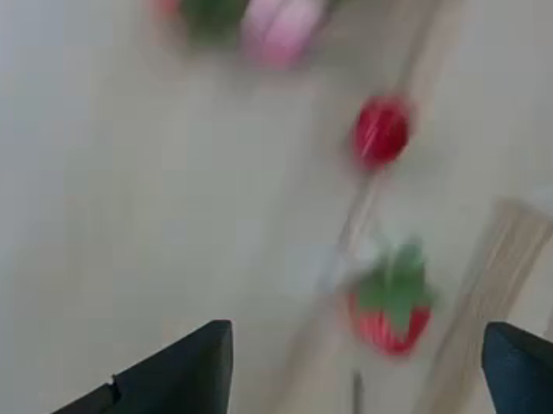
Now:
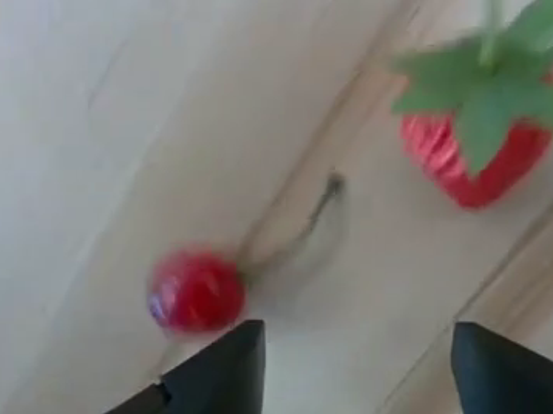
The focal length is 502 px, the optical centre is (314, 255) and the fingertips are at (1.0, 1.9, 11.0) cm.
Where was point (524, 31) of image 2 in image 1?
[402, 264]
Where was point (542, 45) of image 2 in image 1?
[413, 269]
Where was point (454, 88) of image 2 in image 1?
[378, 297]
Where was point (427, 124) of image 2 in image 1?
[369, 318]
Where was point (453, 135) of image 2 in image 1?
[384, 320]
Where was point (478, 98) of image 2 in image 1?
[391, 300]
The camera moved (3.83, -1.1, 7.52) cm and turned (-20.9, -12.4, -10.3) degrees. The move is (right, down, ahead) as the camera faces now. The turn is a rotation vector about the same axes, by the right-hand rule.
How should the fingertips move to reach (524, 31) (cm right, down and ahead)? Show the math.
Match in image 1: (402, 264)
Lens distortion: small
Without the rotation = (402, 264) rotated by (20.9, 12.4, 10.3) degrees = (544, 97)
Shift in y = 97 − 31 = 66 px
Pixels from centre = 97 − 255 = -158 px
Depth = (focal length × move down − pixels from centre × move ahead) / shift = (502 × (-1.1) − (-158) × 7.52) / 66 = (-552.2 − (-1188.16)) / 66 = 635.96 / 66 = 9.6 cm
Right of the camera = (x − centre x) × depth / focal length = (524 − 314) × 9.6 / 502 = 4.0 cm
Down from the camera = (y − centre y) × depth / focal length = (31 − 255) × 9.6 / 502 = -4.3 cm
From the fingertips = (right, down, depth) − fingertips = (4.0, -4.3, 9.6) − (1.0, 1.9, 11.0) = (3.0, -6.2, -1.4) cm
Between the fingers? no
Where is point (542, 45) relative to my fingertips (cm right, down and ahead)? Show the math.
Match in image 1: (413, 269)
Lens distortion: small
Without the rotation = (413, 269) rotated by (20.9, 12.4, 10.3) degrees = (556, 105)
Shift in y = 105 − 45 = 60 px
Pixels from centre = 105 − 255 = -150 px
Depth = (focal length × move down − pixels from centre × move ahead) / shift = (502 × (-1.1) − (-150) × 7.52) / 60 = (-552.2 − (-1128)) / 60 = 575.8 / 60 = 9.6 cm
Right of the camera = (x − centre x) × depth / focal length = (542 − 314) × 9.6 / 502 = 4.4 cm
Down from the camera = (y − centre y) × depth / focal length = (45 − 255) × 9.6 / 502 = -4.0 cm
From the fingertips = (right, down, depth) − fingertips = (4.4, -4.0, 9.6) − (1.0, 1.9, 11.0) = (3.4, -5.9, -1.4) cm
Between the fingers? no
